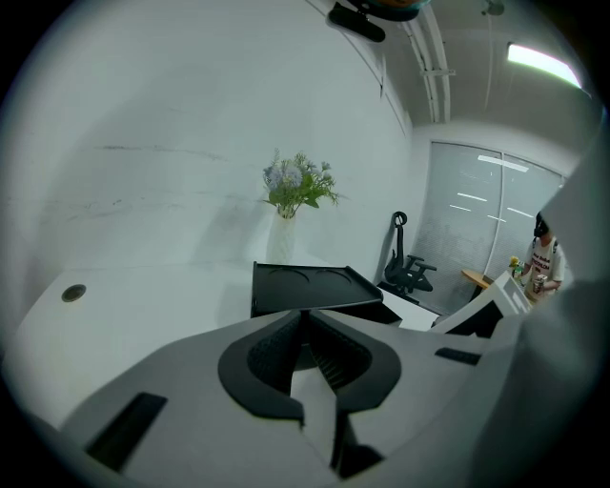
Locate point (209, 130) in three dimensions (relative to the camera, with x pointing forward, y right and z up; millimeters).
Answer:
(265, -237, 281)

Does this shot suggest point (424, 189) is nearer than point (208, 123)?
No

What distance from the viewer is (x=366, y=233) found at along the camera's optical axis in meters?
1.086

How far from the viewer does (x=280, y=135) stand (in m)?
0.399

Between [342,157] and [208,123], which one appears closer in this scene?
[208,123]

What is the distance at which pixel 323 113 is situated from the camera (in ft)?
1.561

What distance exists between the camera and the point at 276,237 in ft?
1.104

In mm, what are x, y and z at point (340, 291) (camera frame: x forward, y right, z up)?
(252, 66, -88)

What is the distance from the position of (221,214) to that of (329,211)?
1.573 ft

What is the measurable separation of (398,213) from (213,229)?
182.7cm

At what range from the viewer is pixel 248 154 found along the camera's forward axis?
35.7 centimetres

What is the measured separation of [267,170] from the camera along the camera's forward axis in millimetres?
275

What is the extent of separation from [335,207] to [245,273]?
52.4cm

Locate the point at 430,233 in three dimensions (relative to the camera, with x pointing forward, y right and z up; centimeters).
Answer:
(164.9, 176.3, 12.4)

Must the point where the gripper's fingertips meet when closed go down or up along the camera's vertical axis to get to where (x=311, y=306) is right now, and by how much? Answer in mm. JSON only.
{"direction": "down", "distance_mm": 38}

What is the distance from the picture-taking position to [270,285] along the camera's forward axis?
22.5cm

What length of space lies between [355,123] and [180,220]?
902mm

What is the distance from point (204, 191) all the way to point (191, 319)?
29.5 cm

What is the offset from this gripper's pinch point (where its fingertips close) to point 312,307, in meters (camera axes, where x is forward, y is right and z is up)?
(0.084, 0.003, -0.038)

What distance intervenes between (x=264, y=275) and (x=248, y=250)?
23.1 cm

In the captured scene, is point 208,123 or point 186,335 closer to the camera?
point 186,335

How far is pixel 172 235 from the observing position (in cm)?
28.6

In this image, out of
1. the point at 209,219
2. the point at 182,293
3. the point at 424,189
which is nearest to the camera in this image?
the point at 182,293

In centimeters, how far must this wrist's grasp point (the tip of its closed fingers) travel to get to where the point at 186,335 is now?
21.6

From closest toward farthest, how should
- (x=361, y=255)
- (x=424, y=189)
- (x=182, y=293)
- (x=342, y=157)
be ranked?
(x=182, y=293) < (x=342, y=157) < (x=361, y=255) < (x=424, y=189)

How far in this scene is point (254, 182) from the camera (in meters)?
0.399

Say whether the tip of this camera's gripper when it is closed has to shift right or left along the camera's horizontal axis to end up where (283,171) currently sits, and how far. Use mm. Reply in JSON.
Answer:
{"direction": "left", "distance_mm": 45}
